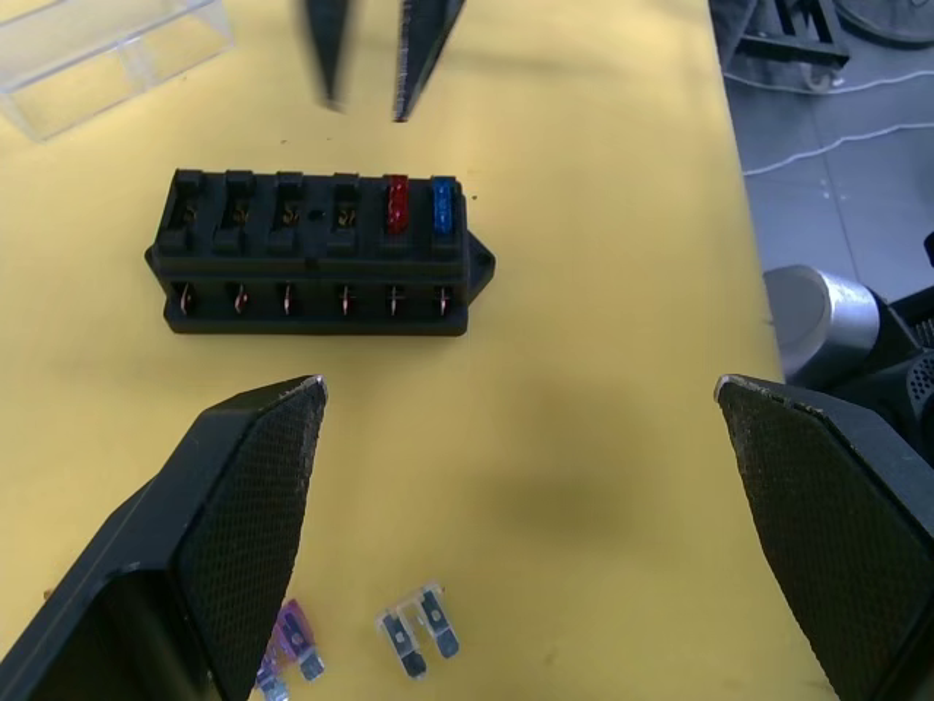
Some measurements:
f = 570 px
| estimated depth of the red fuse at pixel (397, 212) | 166 mm |
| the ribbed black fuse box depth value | 161 mm |
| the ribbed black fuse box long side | 106 mm |
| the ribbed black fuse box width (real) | 48 mm |
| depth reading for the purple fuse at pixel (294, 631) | 135 mm |
